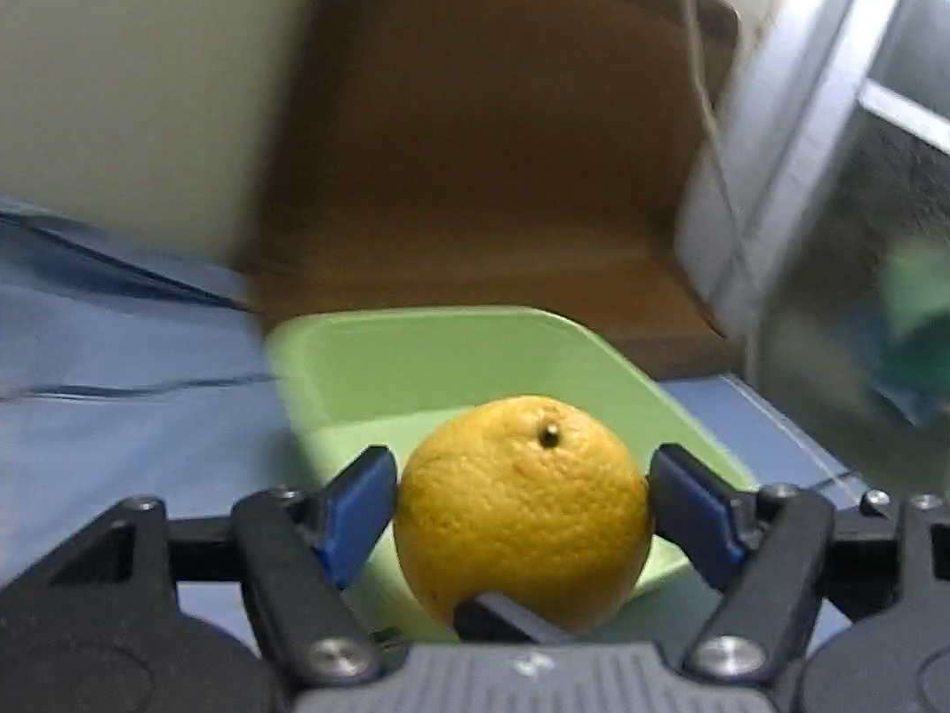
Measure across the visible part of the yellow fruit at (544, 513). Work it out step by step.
Physical span ≈ 4.9 cm
Opposite edges: (397, 505), (649, 519)
Apparent span = √((649 - 397)² + (519 - 505)²) = 252 px
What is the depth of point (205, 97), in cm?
33.2
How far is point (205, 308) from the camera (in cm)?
36.4
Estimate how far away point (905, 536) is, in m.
0.08
